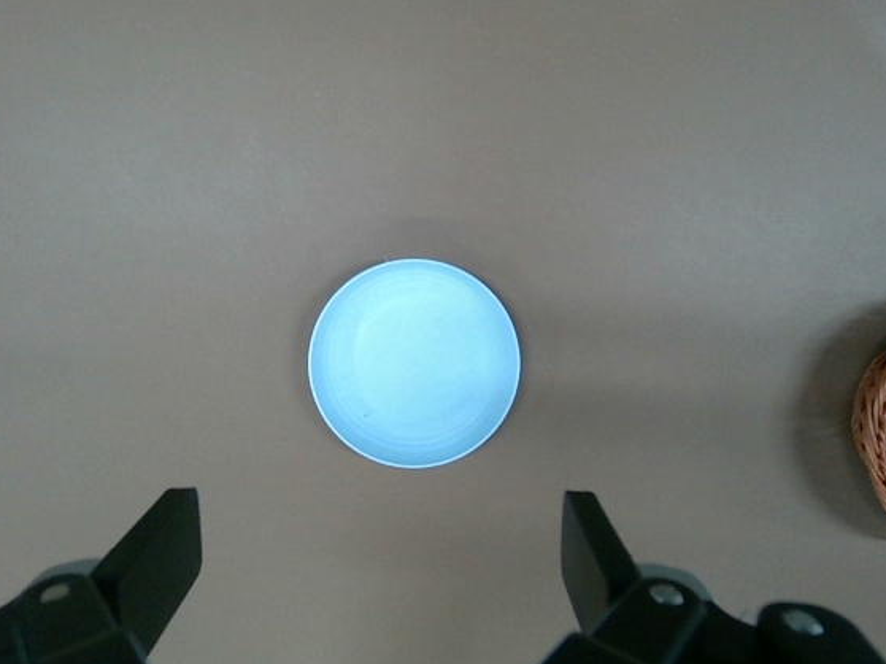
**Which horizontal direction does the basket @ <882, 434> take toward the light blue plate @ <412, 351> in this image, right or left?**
Left.

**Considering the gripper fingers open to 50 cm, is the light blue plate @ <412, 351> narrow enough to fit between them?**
Yes.

